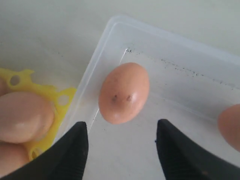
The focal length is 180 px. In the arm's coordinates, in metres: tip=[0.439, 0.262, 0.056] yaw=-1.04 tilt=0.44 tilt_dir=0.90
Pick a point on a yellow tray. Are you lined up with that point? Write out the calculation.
Yellow tray: at (41, 89)
Spot straight below the gripper: (127, 125)
Error right in the picture ≈ -0.085 m
Error up in the picture ≈ 0.029 m
Picture right, in the arm's axes = (cos(yaw), sin(yaw)) = (cos(-1.04), sin(-1.04)) = (0.506, -0.862)
Picture up, in the arm's axes = (-sin(yaw), cos(yaw)) = (0.862, 0.506)
Move = error right · picture right + error up · picture up = -0.085 · (0.506, -0.862) + 0.029 · (0.862, 0.506) = (-0.018, 0.088) m
New position = tip + move = (0.439, 0.262) + (-0.018, 0.088) = (0.421, 0.350) m
Length of the move = √((-0.018)² + 0.088²) = 0.090 m
Lined up (within 0.02 m)? 0.090 ≥ 0.02, so no
